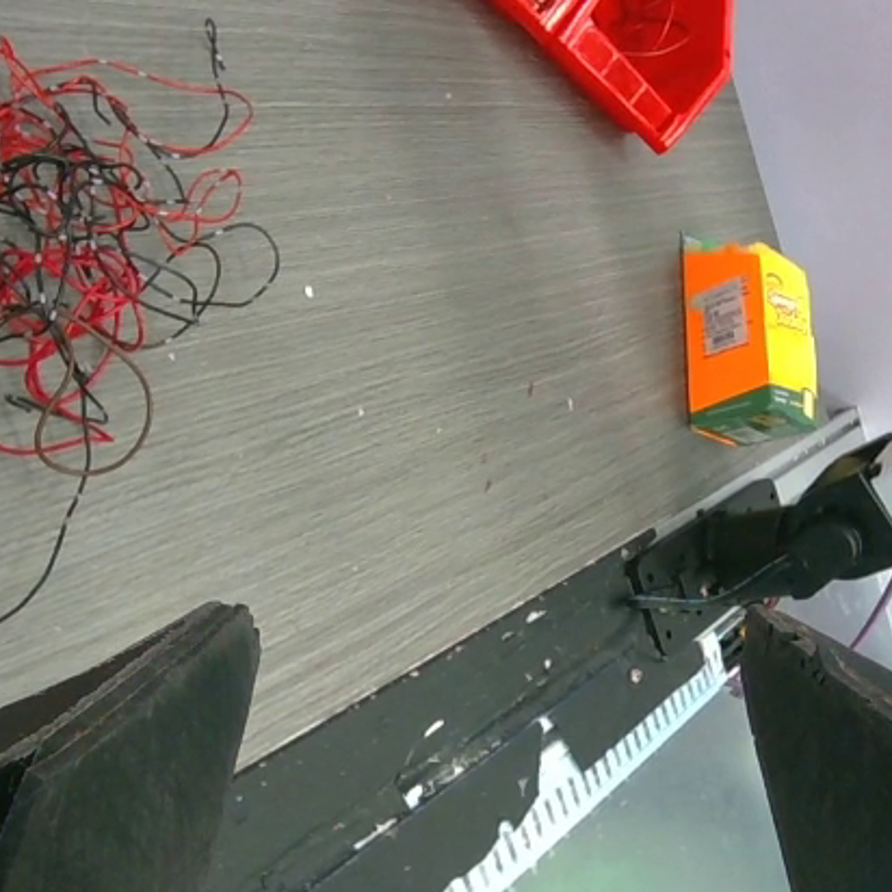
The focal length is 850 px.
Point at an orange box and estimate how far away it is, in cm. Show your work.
Location: (752, 347)
Opposite edges: (745, 247), (755, 443)
Span in pixels = sqrt((755 - 745)**2 + (443 - 247)**2) = 196 px
True span ~ 14.2 cm
Distance from the camera = focal length * true span / span in pixels = 850 * 14.2 / 196 = 61.6 cm
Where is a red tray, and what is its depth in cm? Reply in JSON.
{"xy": [678, 55], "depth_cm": 60.1}
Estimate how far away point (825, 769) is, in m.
0.111
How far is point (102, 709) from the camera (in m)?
0.096
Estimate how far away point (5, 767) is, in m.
0.078
